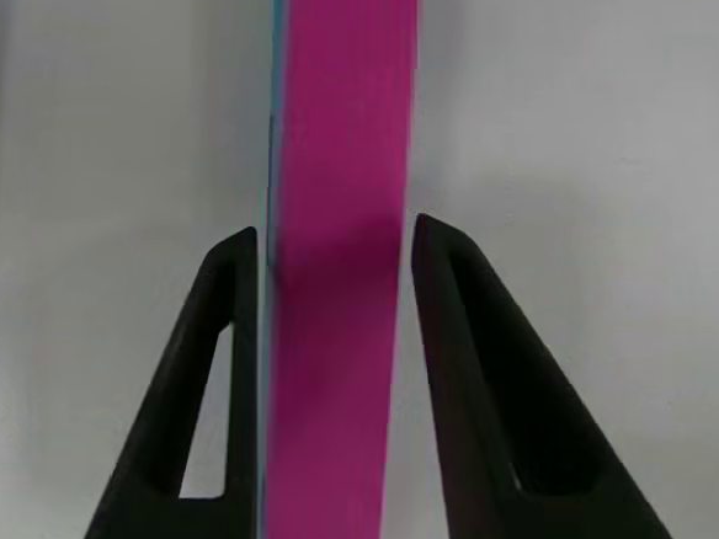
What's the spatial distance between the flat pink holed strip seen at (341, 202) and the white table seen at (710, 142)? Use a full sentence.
The distance from the flat pink holed strip seen at (341, 202) to the white table seen at (710, 142) is 6.8 centimeters.
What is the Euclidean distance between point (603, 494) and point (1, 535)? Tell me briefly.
Going straight from point (603, 494) to point (1, 535) covers 10.0 centimeters.
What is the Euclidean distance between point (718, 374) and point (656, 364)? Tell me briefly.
As the crow flies, point (718, 374) to point (656, 364) is 1.3 centimeters.
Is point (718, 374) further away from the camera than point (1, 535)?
Yes
